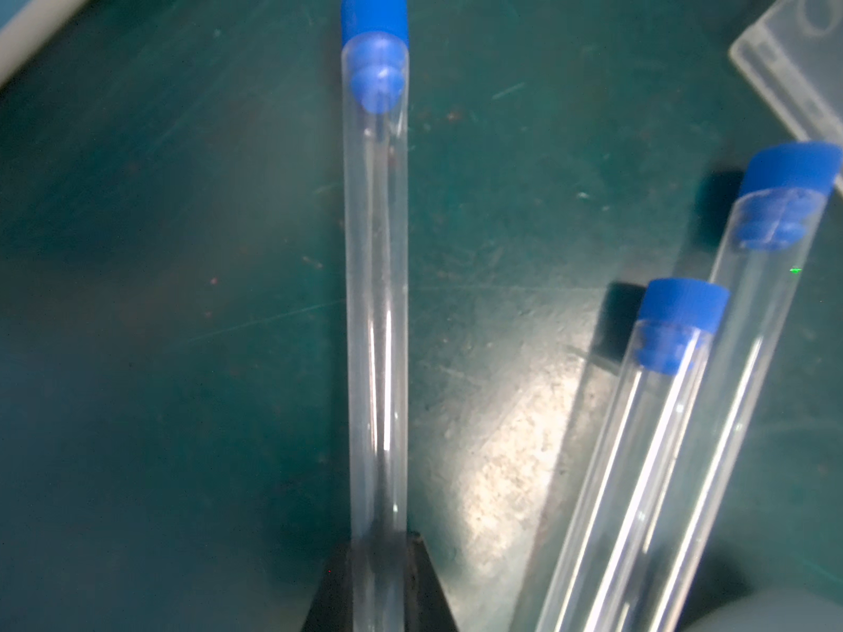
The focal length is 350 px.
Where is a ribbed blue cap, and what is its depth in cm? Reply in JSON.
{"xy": [379, 20], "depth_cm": 7.8}
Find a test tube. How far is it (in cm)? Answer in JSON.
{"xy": [636, 451], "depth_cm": 8.9}
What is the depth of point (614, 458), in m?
0.091
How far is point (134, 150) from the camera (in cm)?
8.6
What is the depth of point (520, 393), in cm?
9.2
